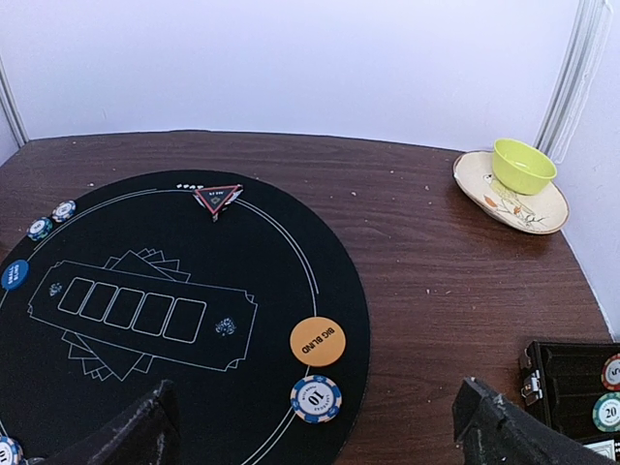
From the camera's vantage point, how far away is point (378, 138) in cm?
56.1

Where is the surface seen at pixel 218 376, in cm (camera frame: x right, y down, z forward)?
(-8.2, 12.4, 25.1)

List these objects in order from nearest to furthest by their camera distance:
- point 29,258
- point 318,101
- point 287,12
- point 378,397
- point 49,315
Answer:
point 378,397 → point 49,315 → point 29,258 → point 287,12 → point 318,101

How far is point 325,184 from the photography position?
17.82 inches

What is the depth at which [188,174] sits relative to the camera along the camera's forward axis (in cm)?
45.7

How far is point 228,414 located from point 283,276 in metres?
0.15

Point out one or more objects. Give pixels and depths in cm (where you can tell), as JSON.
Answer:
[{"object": "red triangle marker", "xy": [218, 199], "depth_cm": 40.8}, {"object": "black chip case", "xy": [562, 368], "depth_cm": 22.5}, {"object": "plate", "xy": [480, 189], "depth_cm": 44.4}, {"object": "orange BIG BLIND button", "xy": [317, 341], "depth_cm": 27.8}, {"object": "yellow-green bowl", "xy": [523, 165]}]

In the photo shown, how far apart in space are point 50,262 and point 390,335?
1.349ft

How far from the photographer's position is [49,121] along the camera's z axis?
0.56m

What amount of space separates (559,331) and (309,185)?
0.37m

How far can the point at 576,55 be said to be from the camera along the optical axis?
381mm

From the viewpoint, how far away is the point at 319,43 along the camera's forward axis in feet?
1.51

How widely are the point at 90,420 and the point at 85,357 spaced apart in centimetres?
6.4

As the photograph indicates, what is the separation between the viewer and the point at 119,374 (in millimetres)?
239

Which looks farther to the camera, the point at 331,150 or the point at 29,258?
the point at 331,150

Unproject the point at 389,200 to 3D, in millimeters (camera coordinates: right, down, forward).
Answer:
(101, -40, 434)

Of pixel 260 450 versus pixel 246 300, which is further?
pixel 246 300

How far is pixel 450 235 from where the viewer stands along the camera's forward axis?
1.274ft
